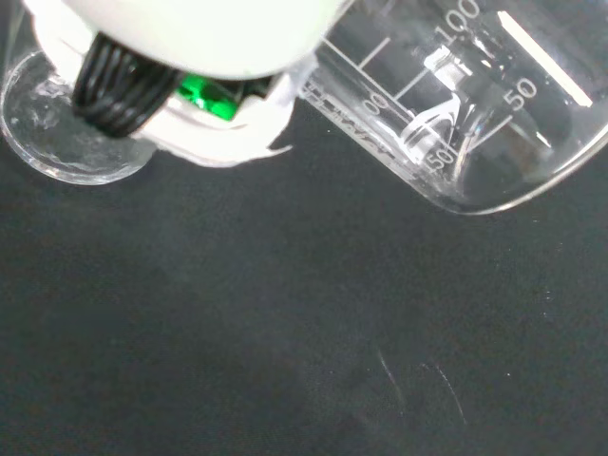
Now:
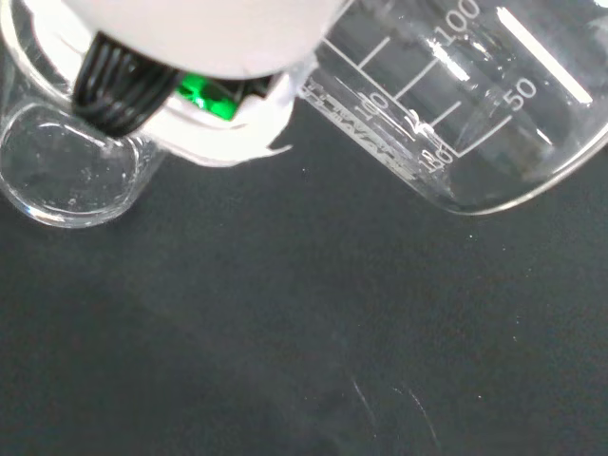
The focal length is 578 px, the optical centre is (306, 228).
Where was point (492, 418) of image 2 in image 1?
[522, 397]
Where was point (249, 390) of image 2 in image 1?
[271, 363]
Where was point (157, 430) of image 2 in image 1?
[175, 403]
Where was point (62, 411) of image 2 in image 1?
[73, 381]
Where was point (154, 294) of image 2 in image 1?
[171, 258]
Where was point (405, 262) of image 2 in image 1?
[432, 233]
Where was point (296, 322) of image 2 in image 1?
[320, 292]
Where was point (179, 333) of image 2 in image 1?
[197, 301]
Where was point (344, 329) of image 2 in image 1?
[370, 300]
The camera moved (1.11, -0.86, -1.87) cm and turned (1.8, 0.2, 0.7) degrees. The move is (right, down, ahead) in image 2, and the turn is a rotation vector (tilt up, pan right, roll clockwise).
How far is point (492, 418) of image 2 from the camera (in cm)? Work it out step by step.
In image 1: (522, 397)
Lens distortion: small
With the camera's turn undone = (522, 397) rotated by (-1.8, -0.2, -0.7) degrees = (524, 414)
Parallax in x = 524 - 492 = 32 px
Pixels from centre = 524 - 306 = 218 px
Depth = (focal length * move right - pixels from centre * move ahead) / parallax = (578 * 1.11 - 218 * (-1.87)) / 32 = (641.58 - (-407.66)) / 32 = 1049.24 / 32 = 32.8 cm
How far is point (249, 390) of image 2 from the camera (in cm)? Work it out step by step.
In image 1: (271, 363)
Lens distortion: small
With the camera's turn undone = (271, 363) rotated by (-1.8, -0.2, -0.7) degrees = (270, 383)
Parallax in x = 270 - 249 = 21 px
Pixels from centre = 270 - 306 = -36 px
Depth = (focal length * move right - pixels from centre * move ahead) / parallax = (578 * 1.11 - (-36) * (-1.87)) / 21 = (641.58 - 67.32) / 21 = 574.26 / 21 = 27.3 cm
